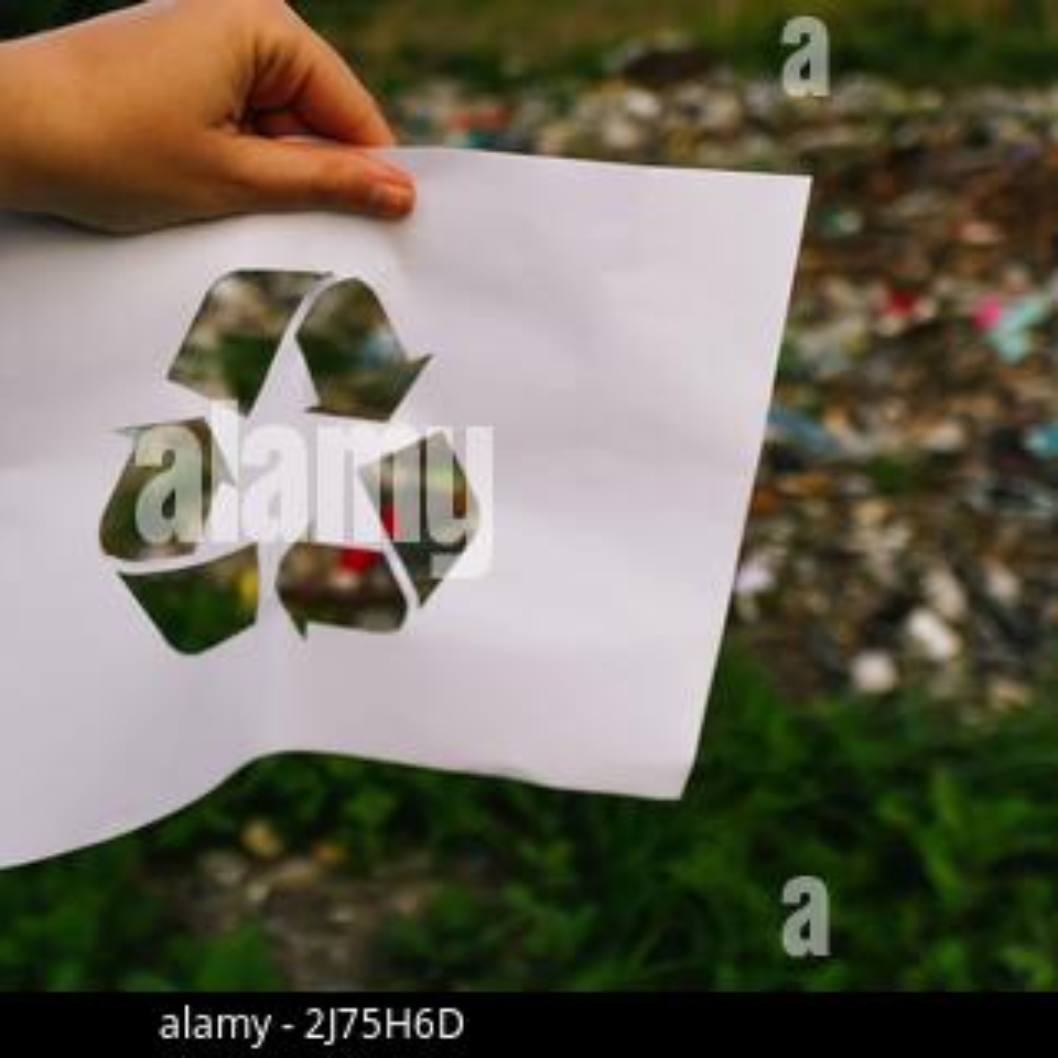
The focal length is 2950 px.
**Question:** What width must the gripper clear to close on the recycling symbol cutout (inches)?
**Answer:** around 4.7 inches

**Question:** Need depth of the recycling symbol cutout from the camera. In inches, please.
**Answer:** around 37.7 inches

